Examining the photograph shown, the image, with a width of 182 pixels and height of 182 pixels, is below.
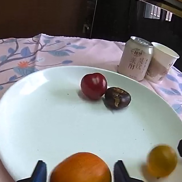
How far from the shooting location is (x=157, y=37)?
1.175 metres

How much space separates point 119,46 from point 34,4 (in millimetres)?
646

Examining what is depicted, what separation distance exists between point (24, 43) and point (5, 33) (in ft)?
2.102

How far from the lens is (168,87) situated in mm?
403

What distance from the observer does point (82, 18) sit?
1.043 meters

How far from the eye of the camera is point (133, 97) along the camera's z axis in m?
0.299

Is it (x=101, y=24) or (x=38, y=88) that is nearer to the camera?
(x=38, y=88)

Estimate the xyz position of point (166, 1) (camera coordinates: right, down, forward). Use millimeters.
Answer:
(615, -759, 1207)

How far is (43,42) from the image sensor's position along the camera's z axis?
0.459m

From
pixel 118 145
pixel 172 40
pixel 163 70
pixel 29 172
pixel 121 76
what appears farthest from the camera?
pixel 172 40

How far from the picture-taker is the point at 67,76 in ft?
0.958

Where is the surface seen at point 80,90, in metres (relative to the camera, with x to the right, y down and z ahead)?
(-0.017, -0.001, 0.289)

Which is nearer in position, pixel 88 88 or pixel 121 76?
pixel 88 88

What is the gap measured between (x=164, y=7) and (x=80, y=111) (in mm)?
1239

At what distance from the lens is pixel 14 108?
199 millimetres

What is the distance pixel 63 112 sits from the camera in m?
0.239

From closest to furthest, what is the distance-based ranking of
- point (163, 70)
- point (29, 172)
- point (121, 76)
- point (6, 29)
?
point (29, 172) → point (121, 76) → point (163, 70) → point (6, 29)

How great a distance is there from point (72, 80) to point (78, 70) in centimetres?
2.2

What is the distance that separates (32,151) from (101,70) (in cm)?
19.5

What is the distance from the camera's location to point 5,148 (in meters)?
0.142

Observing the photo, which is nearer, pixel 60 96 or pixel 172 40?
pixel 60 96

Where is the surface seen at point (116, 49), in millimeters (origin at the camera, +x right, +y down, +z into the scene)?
(81, -130, 532)

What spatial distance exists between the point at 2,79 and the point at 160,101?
27.7cm
